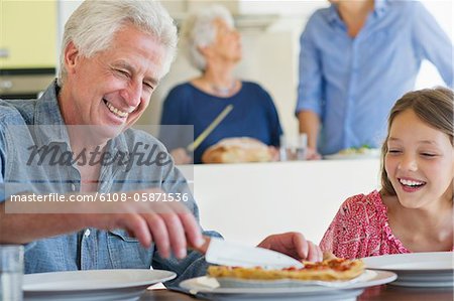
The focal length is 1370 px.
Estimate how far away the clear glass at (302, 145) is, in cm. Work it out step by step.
Edge pixels: (302, 133), (301, 160)
True span ≈ 7.6 cm
Span in the image = sqrt((302 - 301)^2 + (160 - 133)^2) = 27 px
Depth = focal length * true span / span in the image = 1370 * 7.6 / 27 = 385.6 cm
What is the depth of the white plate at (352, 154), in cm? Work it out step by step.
Edge pixels: (324, 156), (380, 153)
True span ≈ 15.5 cm
Span in the image = sqrt((380 - 324)^2 + (156 - 153)^2) = 56 px
Depth = focal length * true span / span in the image = 1370 * 15.5 / 56 = 379.2 cm
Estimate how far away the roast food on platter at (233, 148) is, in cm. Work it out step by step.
Edge pixels: (204, 152), (274, 149)
True span ≈ 19.6 cm
Span in the image = sqrt((274 - 204)^2 + (152 - 149)^2) = 70 px
Depth = focal length * true span / span in the image = 1370 * 19.6 / 70 = 383.6 cm
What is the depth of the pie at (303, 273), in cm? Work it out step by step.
Edge pixels: (207, 268), (364, 268)
True span ≈ 22.2 cm
Span in the image = 364 - 207 = 157 px
Depth = focal length * true span / span in the image = 1370 * 22.2 / 157 = 193.7 cm
